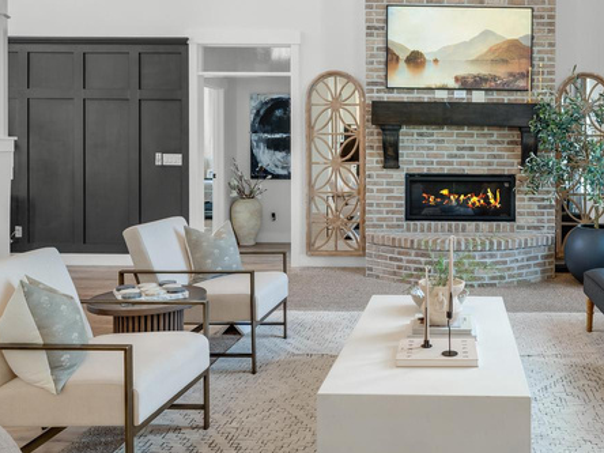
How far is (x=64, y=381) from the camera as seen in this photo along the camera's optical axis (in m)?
2.84

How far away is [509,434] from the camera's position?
2636 millimetres

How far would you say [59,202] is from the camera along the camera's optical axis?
794cm

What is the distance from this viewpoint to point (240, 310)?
13.8 ft

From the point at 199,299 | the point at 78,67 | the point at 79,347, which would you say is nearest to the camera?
the point at 79,347

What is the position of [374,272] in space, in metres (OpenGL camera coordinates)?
(0.69, -0.42, -6.87)

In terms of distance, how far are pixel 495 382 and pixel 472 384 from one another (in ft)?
0.30

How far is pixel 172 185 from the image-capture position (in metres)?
7.68

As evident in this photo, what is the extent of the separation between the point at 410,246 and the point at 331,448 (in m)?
3.86

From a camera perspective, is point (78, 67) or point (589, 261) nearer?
point (589, 261)

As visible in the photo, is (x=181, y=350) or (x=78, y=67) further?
(x=78, y=67)

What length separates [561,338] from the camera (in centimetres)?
456

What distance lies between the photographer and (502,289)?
617cm

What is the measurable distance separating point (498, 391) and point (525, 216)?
13.9 feet

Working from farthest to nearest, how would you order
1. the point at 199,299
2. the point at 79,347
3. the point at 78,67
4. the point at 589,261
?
the point at 78,67 → the point at 589,261 → the point at 199,299 → the point at 79,347

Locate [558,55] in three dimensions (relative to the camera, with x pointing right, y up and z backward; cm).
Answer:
(245, 164, -668)

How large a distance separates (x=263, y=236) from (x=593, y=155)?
4.10m

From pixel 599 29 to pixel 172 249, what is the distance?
4580 mm

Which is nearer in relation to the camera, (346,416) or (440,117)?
(346,416)

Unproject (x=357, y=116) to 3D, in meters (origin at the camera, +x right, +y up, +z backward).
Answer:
(0.55, 1.08, -7.21)

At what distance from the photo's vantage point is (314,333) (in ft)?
16.1

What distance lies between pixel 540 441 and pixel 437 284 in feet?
2.72

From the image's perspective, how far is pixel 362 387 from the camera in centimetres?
283
